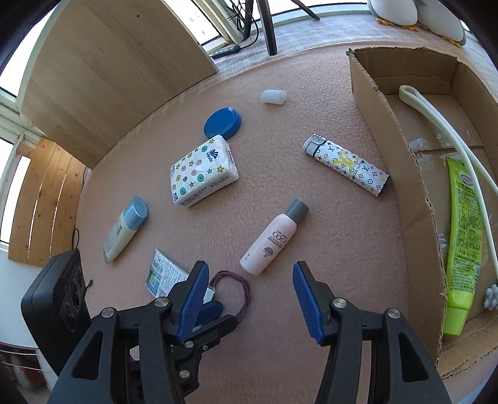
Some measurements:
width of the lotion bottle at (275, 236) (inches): 0.8
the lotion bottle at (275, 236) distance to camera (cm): 14.5
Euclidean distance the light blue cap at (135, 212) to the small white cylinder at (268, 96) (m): 0.222
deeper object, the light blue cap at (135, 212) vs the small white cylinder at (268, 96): light blue cap
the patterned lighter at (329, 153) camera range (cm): 14.8
